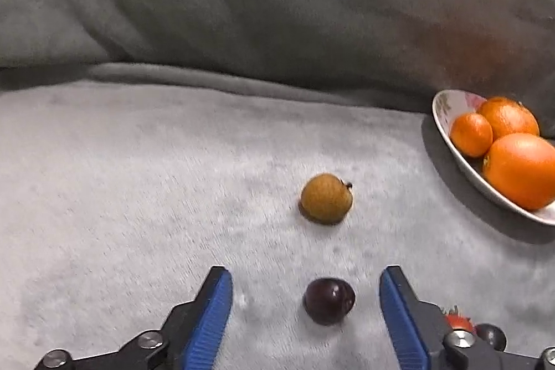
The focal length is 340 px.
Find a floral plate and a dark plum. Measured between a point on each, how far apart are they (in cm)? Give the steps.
Floral plate: at (457, 156), depth: about 23.9 cm
Dark plum: at (328, 300), depth: about 14.8 cm
Difference across the image: about 12.8 cm
Depth difference = 23.9 - 14.8 = 9.1 cm
Straight-line distance = sqrt(difference across the image^2 + depth difference^2) = sqrt(12.8^2 + 9.1^2) = 15.7 cm
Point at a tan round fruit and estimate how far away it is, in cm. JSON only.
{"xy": [327, 199], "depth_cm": 18.6}
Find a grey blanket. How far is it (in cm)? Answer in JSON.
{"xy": [92, 206], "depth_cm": 15.7}
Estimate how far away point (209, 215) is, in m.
0.18
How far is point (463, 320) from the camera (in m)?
0.15
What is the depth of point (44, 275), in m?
0.12
